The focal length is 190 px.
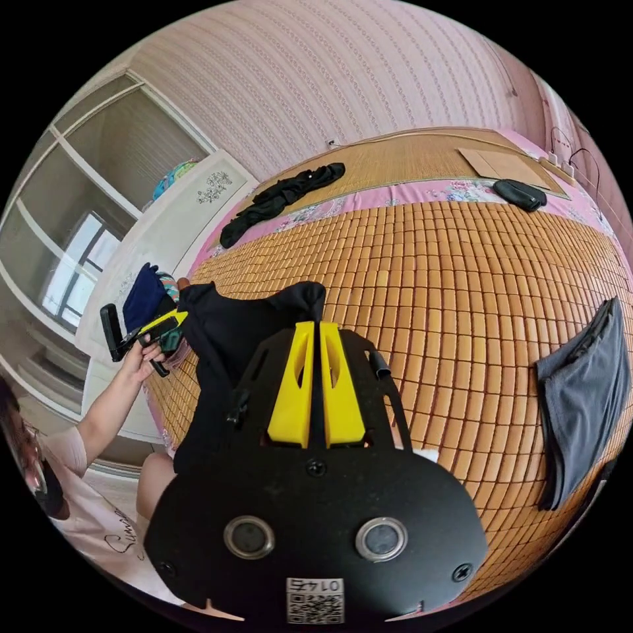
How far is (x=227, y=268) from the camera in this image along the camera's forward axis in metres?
0.906

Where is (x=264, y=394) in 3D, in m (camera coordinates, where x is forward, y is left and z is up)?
(0.072, 0.021, -0.030)

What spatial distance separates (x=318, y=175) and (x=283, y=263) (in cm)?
67.5

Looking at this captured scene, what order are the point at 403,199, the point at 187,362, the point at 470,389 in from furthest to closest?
the point at 187,362 > the point at 403,199 > the point at 470,389

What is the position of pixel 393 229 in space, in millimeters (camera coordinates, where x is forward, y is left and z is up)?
(465, -227, 264)

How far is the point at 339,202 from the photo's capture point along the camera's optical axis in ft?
2.266

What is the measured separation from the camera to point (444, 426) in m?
0.220

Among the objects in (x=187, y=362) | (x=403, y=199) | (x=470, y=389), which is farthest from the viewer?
(x=187, y=362)

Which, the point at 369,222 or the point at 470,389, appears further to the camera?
the point at 369,222

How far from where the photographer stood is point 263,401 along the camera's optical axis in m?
0.069

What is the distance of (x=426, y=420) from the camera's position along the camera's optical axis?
240 mm

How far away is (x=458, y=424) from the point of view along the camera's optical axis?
0.688 ft

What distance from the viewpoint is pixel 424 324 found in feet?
1.029

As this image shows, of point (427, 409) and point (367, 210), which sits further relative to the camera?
point (367, 210)

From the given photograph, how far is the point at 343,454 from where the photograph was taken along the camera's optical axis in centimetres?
4.7

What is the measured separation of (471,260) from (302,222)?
669mm

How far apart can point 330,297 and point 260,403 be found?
40.4 centimetres

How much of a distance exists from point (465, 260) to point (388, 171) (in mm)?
640

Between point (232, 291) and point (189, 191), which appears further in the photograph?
point (189, 191)

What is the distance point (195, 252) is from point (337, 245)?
4.893 ft

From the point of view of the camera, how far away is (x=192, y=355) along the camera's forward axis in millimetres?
672

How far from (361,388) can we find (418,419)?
0.269 meters

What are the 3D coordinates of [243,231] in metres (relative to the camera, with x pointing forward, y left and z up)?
(1.079, 0.464, 0.590)
